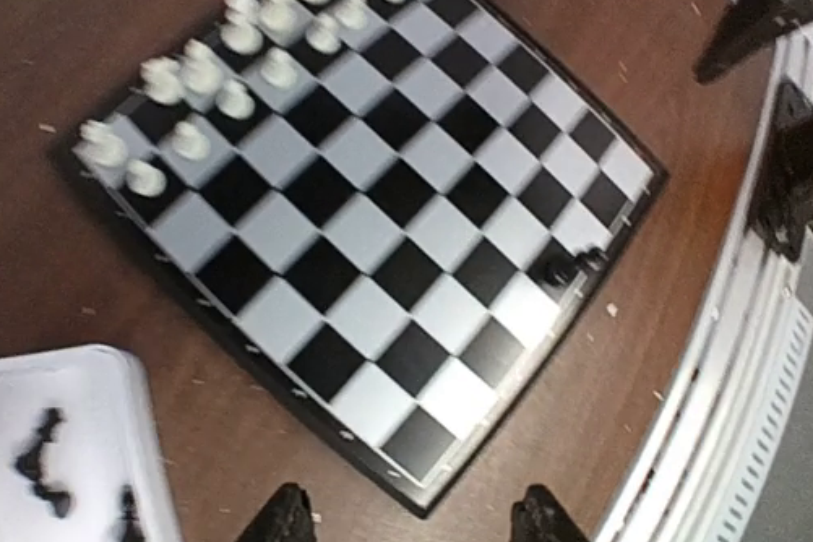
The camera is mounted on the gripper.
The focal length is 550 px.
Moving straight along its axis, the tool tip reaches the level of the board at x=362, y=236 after 20 cm.
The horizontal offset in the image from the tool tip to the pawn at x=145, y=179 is 14 cm to the left.
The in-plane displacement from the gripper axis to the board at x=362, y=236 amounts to 3 cm to the left and 4 cm down.
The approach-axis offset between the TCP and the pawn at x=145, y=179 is 18 cm.
